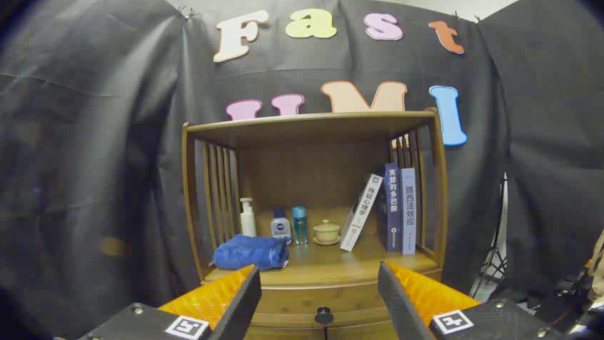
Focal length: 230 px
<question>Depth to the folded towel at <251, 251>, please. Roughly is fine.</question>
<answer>Approx. 51 cm</answer>
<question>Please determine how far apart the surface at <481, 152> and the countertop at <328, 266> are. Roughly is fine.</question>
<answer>Approx. 87 cm</answer>
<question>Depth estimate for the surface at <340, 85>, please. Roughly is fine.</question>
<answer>Approx. 85 cm</answer>
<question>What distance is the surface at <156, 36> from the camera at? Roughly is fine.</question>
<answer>Approx. 72 cm</answer>
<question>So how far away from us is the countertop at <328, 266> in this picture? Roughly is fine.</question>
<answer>Approx. 51 cm</answer>
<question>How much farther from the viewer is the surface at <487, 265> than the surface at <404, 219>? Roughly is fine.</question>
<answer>Approx. 39 cm</answer>
